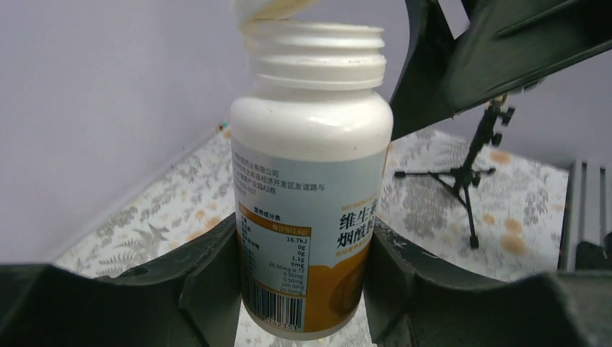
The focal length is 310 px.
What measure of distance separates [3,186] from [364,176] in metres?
0.571

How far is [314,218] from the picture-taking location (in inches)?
3.42

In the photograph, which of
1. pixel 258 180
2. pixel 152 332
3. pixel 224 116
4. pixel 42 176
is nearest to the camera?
pixel 152 332

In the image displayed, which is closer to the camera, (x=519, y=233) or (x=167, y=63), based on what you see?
(x=519, y=233)

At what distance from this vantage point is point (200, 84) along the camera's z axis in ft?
2.215

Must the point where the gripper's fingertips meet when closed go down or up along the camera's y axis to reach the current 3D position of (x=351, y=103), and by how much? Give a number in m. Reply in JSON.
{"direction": "up", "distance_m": 0.037}

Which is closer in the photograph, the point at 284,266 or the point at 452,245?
the point at 284,266

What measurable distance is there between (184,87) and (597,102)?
2.587ft

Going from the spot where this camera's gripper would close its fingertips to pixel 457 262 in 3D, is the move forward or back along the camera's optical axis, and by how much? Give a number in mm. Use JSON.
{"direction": "forward", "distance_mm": 343}

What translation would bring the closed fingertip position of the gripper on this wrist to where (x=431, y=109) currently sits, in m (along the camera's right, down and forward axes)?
(0.082, -0.062, 0.051)

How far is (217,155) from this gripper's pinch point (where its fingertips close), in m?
0.581

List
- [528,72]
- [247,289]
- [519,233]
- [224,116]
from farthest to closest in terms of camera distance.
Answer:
1. [224,116]
2. [519,233]
3. [528,72]
4. [247,289]

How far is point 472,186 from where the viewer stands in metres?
0.598

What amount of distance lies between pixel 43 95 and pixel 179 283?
1.743ft

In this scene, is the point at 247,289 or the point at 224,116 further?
the point at 224,116

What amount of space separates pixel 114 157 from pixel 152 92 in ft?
0.455

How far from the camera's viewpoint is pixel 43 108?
44.6 centimetres

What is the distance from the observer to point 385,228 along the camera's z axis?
0.115 metres

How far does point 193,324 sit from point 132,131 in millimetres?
599

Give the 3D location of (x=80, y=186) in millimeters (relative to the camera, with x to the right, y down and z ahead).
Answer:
(-393, 16, 531)

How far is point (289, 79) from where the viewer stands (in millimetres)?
75

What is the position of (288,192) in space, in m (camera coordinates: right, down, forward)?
(-0.005, 0.004, 0.084)

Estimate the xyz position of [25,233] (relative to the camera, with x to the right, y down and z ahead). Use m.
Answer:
(-0.444, 0.089, 0.484)

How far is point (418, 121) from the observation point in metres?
0.205

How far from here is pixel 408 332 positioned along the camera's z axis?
0.072m

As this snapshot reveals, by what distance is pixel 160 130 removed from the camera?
0.630 metres

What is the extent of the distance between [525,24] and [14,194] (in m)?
0.623
